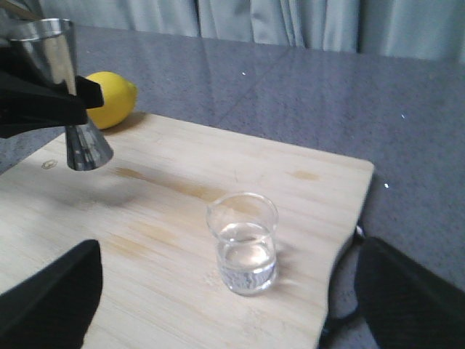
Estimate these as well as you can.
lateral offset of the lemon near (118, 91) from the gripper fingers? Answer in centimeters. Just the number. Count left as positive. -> 13.7
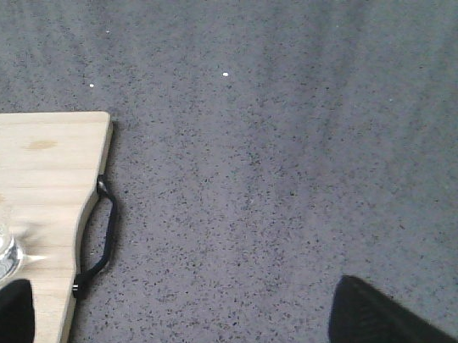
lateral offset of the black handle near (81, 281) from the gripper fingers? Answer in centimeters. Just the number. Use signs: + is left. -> 7.8
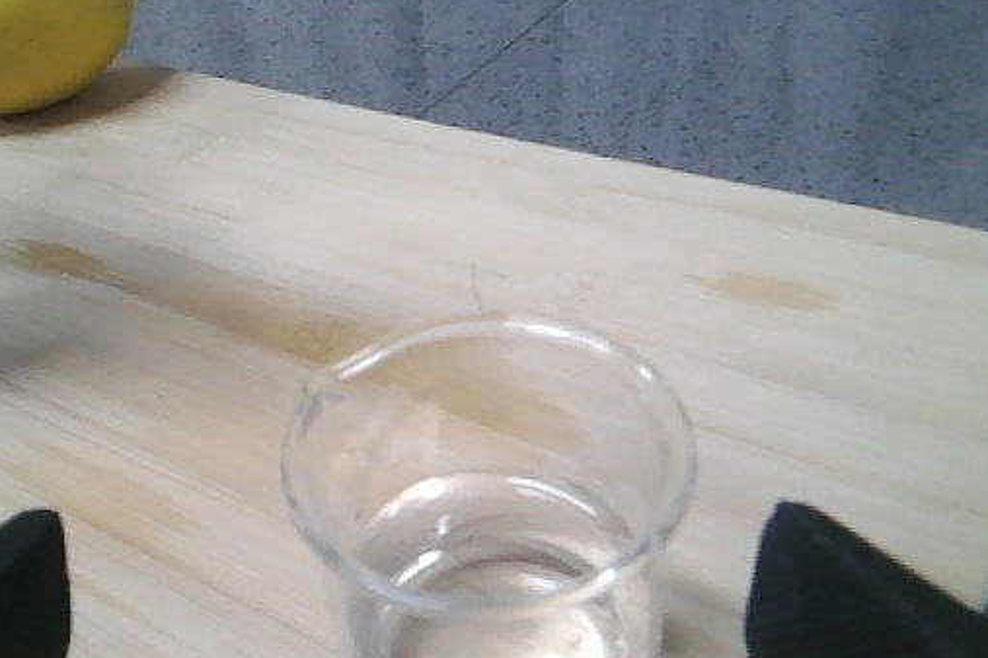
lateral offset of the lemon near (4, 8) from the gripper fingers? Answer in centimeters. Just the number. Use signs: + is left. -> 13.3
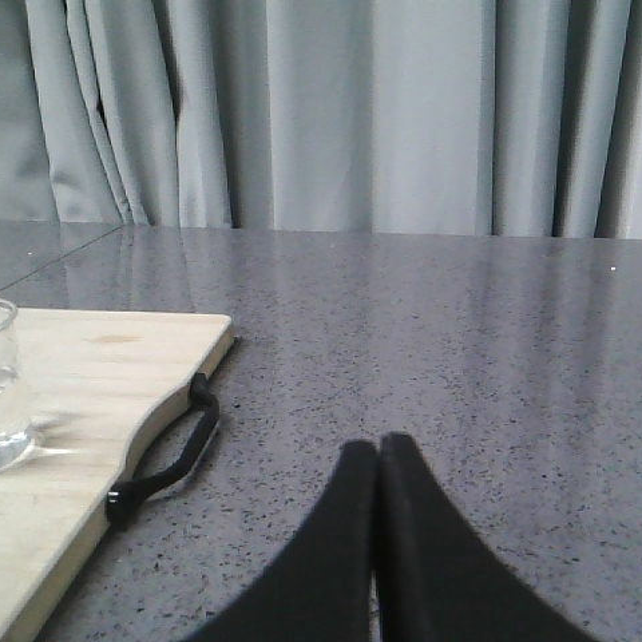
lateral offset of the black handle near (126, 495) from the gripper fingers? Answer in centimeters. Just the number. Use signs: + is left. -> 10.1
